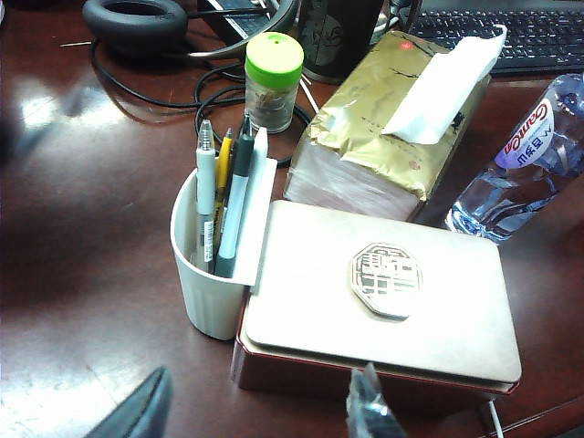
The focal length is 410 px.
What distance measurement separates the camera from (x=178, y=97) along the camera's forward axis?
425 mm

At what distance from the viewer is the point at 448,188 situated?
42.3 centimetres

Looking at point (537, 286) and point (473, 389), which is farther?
point (537, 286)

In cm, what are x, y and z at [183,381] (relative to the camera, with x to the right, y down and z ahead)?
(-7.6, 11.0, 27.9)

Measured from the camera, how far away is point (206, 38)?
0.487 metres

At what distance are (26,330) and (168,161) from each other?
173 mm

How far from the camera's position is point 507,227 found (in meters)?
0.352

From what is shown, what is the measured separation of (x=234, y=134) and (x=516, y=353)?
300 millimetres

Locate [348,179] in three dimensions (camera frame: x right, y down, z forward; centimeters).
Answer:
(3.8, -2.9, 31.3)

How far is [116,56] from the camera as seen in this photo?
442mm

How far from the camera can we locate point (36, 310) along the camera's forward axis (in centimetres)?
28.8

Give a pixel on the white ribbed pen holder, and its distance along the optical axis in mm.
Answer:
(210, 277), 215 mm

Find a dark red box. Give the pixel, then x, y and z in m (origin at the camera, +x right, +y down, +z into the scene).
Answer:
[383, 306], at (0.047, 0.048, 0.227)

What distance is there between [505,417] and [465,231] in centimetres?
15.2

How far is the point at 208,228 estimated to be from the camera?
26.3 centimetres

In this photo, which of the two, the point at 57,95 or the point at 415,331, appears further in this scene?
the point at 57,95

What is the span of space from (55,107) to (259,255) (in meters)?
0.290

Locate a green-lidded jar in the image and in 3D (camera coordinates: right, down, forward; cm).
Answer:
(273, 80), at (-2.1, -11.8, 35.7)

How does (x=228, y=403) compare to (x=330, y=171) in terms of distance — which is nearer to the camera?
(x=228, y=403)

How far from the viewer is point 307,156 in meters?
0.316

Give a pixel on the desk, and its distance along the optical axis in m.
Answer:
[82,275], 0.307 m
